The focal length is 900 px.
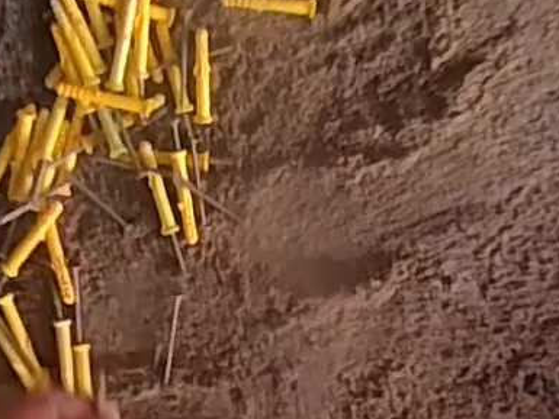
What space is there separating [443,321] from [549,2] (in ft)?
0.673

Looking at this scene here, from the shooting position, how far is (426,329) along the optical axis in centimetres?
56.0

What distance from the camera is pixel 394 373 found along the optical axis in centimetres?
55.6

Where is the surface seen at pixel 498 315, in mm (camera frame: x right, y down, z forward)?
(135, 65, 559)

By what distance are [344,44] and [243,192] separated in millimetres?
109

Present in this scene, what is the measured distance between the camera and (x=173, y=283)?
1.825 ft

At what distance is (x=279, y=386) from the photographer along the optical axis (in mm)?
547

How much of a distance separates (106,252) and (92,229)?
0.017 metres

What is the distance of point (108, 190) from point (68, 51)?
8.8 centimetres

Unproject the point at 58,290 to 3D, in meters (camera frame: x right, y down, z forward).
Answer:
(-0.134, 0.049, 0.549)

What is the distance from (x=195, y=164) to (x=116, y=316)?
0.349 ft

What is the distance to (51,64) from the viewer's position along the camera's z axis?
21.15 inches

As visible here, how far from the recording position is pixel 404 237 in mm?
555

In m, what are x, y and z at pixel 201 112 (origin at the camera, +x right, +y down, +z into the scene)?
(-0.047, -0.059, 0.538)

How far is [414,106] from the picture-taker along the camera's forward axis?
0.543 meters

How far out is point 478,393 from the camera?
1.842 ft

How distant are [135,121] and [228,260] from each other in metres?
0.101

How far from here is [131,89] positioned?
53.0cm
